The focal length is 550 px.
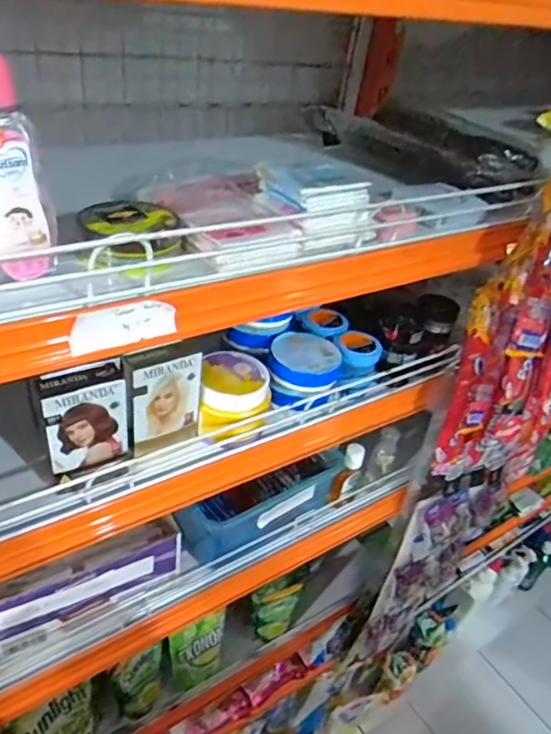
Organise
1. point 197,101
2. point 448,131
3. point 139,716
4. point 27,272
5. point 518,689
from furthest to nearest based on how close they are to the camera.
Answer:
point 518,689 → point 139,716 → point 197,101 → point 448,131 → point 27,272

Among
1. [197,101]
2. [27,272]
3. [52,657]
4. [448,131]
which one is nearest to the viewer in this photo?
[27,272]

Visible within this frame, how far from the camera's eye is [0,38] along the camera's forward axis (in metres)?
0.545

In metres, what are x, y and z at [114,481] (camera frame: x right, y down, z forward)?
(-0.142, 0.101, 0.468)

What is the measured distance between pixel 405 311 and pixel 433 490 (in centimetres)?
28.0

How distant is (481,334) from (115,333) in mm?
414

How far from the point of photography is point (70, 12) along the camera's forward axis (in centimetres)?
57.8

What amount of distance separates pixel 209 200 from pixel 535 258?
325 mm

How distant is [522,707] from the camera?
1.447 meters

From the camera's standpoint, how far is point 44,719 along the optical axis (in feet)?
2.200

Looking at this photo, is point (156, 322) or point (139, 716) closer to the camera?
point (156, 322)

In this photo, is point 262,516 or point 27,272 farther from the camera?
point 262,516

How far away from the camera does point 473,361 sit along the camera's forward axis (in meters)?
0.629

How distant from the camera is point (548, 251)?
0.545m

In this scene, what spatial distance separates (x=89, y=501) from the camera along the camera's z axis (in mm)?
461

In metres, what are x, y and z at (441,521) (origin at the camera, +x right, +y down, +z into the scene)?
(0.231, 0.220, 0.778)

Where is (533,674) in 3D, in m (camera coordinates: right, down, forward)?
(0.704, 0.845, 1.511)

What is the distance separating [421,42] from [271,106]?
0.201 m

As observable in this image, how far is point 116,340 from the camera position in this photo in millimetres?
375

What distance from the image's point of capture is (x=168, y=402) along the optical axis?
48.5 cm

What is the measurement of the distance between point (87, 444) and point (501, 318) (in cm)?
44.2

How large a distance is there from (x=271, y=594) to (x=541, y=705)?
42.39 inches

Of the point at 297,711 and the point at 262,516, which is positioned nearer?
the point at 262,516
